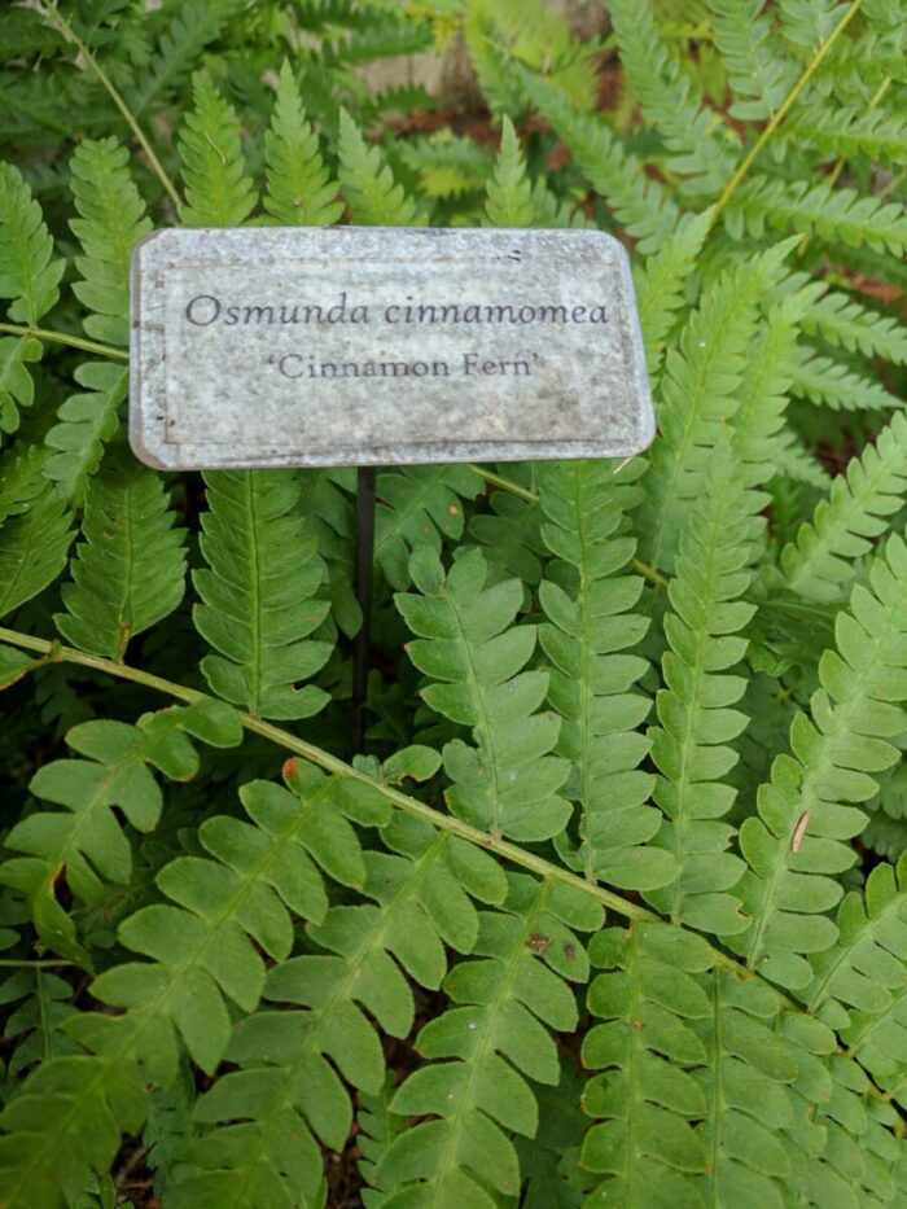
- The stone plant marker located at (x=382, y=347) — real length? Reply in plain English.
- close to 9.8 cm
- Say the depth of the fern leaflet located at (x=486, y=697). Reply in plain English.
- Estimated at 25.5 cm.
- Estimate the camera's range to the stone plant marker located at (x=382, y=347). Reply in plain English.
- Depth: 25.0 cm.
- From this vantage point, how far off is the black metal post? Reply in plain English.
- About 28.0 cm.
